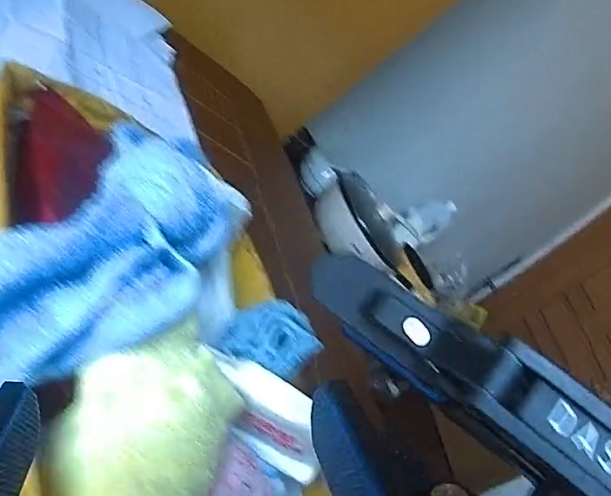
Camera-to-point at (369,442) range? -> Roughly 9.5cm from the viewpoint.
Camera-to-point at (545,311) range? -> Roughly 273.3cm from the viewpoint.
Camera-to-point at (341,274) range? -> Roughly 16.5cm from the viewpoint.
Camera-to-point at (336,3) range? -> Roughly 71.1cm from the viewpoint.
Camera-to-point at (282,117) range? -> Roughly 85.5cm from the viewpoint.
